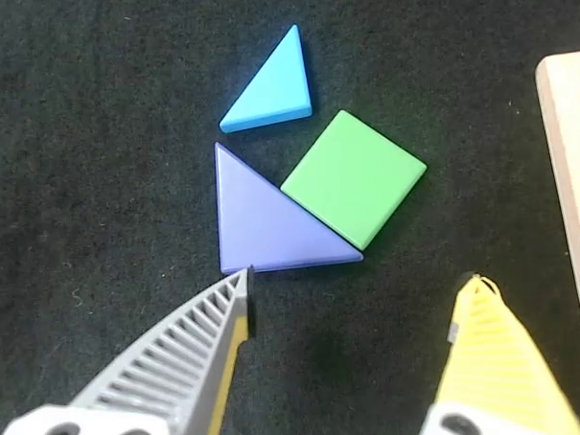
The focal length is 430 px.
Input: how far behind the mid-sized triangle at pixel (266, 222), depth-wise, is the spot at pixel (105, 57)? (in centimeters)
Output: 3.6 cm
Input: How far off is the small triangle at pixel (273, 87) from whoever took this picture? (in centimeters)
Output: 15.4 cm
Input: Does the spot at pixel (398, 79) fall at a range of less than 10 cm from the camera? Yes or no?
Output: no
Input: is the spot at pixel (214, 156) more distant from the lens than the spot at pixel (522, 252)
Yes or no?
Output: yes
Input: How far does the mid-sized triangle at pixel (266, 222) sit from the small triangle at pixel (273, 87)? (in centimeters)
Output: 4.9 cm
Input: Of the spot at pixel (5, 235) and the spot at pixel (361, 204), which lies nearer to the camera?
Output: the spot at pixel (361, 204)
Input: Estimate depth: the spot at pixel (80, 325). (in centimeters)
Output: 15.3 cm
